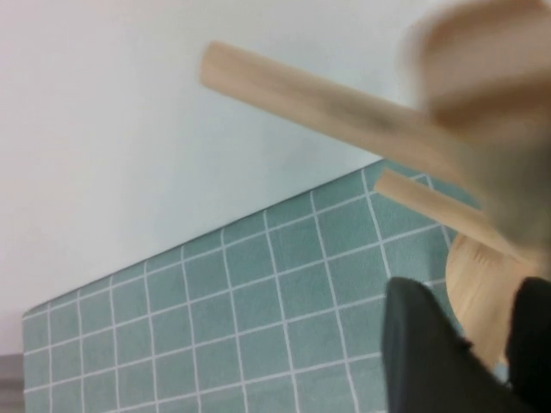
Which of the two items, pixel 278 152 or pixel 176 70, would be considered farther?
pixel 278 152

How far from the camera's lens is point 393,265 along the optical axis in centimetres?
40.2

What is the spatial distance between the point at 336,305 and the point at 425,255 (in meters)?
0.081

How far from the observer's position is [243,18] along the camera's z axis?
261mm

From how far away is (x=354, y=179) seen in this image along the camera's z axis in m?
0.439

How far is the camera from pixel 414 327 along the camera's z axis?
0.089 metres

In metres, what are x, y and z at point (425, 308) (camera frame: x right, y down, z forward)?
(0.029, 0.018, 0.097)

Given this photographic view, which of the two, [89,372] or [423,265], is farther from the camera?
[89,372]

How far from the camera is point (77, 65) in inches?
10.71

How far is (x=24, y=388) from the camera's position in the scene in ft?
1.980

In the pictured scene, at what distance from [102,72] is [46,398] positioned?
422 mm

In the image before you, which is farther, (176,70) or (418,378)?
(176,70)

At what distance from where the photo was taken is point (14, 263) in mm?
495

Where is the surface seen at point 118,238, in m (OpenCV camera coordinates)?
(-0.141, 0.024, 0.486)

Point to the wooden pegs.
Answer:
[301,87]

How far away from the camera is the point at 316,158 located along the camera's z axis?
1.347 feet

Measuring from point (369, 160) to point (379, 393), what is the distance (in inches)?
7.12

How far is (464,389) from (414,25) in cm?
25.2
